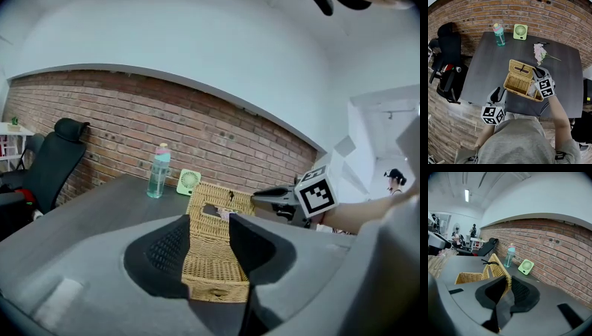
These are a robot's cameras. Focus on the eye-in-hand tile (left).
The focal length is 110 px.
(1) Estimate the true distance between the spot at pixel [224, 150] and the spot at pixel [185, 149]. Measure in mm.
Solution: approx. 276 mm
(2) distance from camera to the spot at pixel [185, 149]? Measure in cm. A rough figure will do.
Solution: approx. 75 cm
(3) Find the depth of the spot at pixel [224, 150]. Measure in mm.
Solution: approx. 801 mm
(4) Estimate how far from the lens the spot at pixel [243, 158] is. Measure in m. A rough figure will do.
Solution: approx. 0.84 m
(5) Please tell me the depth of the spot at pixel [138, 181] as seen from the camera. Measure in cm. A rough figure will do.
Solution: approx. 66 cm
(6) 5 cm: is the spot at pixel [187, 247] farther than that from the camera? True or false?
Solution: true
